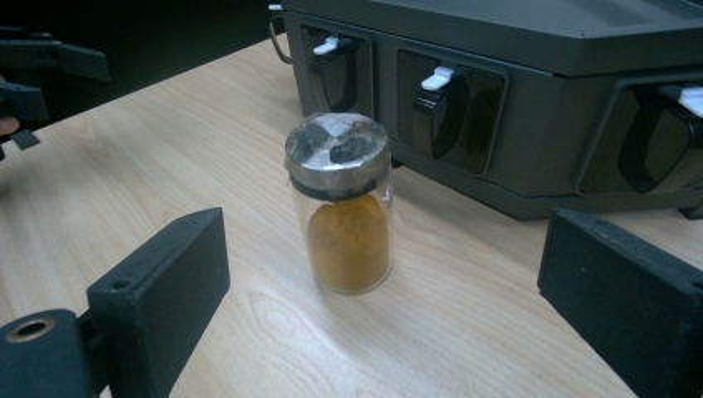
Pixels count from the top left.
**Question:** The foil-sealed spice jar — how wide is it in reality? Give it in cm. Tell me briefly.
**Answer:** Close to 5.5 centimeters.

**Question:** What does the foil-sealed spice jar measure lengthwise? Give it in cm. Answer in a sentence.
**Answer:** That's around 11.7 centimeters.

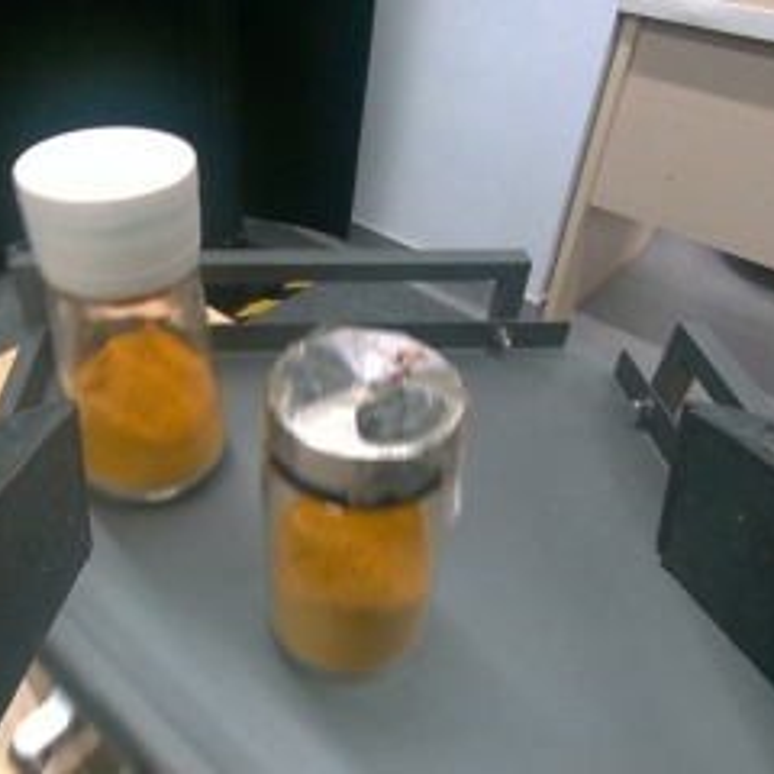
**Question:** The white-capped jar located at <104, 182> — how wide is it in reality? Give it in cm. Tell me briefly.
**Answer:** Close to 5.4 centimeters.

**Question:** What does the white-capped jar located at <104, 182> measure lengthwise? Give it in cm. Answer in a sentence.
**Answer:** That's around 13.7 centimeters.

